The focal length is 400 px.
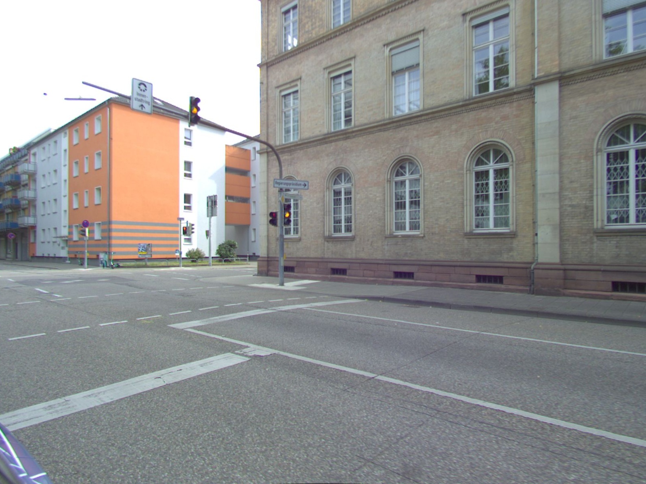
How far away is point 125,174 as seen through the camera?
102 feet

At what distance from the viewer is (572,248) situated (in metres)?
10.8

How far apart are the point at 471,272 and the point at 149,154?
92.6ft

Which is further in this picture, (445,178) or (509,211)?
(445,178)

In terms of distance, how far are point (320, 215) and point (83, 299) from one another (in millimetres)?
9205

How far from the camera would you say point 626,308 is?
343 inches

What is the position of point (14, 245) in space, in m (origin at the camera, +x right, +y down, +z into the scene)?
(-38.63, 0.46, 50.57)

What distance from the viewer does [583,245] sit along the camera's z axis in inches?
416

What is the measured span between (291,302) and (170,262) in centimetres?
2615

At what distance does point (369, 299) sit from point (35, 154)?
4720 centimetres

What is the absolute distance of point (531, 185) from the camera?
11.7m

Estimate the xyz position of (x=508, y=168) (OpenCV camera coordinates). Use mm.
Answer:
(6412, -2464, 13923)

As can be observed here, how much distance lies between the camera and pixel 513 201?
473 inches

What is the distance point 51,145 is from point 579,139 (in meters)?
45.2

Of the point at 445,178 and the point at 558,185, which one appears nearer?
the point at 558,185

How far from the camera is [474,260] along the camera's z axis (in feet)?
41.9

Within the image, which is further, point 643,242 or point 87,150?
point 87,150

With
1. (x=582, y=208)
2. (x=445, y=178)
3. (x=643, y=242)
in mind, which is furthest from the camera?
(x=445, y=178)

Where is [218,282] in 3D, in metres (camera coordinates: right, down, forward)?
(-4.54, 1.72, 17.58)

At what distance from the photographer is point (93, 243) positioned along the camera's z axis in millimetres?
32539

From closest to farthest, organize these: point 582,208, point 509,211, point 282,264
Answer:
point 582,208
point 509,211
point 282,264

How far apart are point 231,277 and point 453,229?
11630 millimetres

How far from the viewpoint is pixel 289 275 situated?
18195 millimetres
